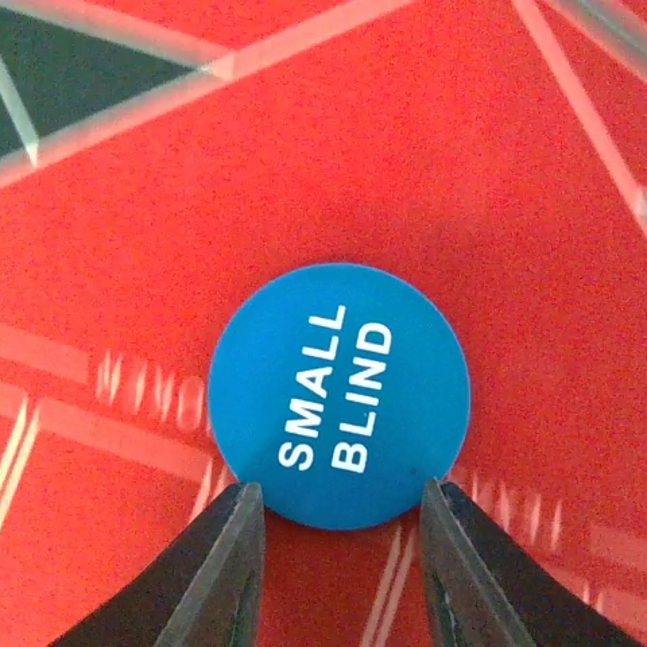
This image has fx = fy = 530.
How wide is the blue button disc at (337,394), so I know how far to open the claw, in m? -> 0.046 m
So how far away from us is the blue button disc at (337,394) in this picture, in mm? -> 94 mm
